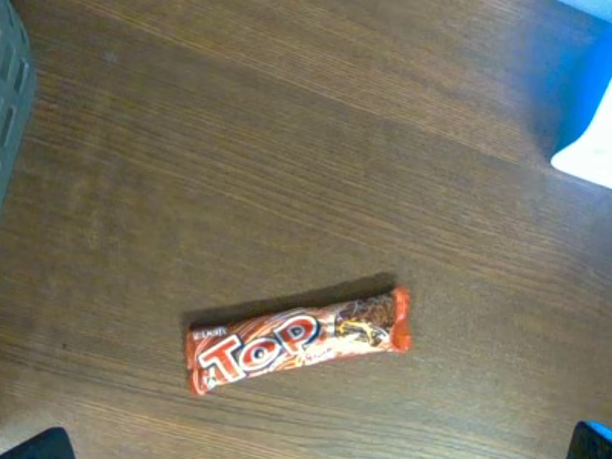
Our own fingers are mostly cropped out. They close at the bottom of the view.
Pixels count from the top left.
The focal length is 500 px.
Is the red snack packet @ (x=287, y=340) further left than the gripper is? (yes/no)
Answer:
yes
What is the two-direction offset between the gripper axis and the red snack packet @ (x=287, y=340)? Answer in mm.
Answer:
left: 29 millimeters and down: 138 millimeters
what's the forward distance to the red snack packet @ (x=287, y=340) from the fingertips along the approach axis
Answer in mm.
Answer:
around 251 millimeters
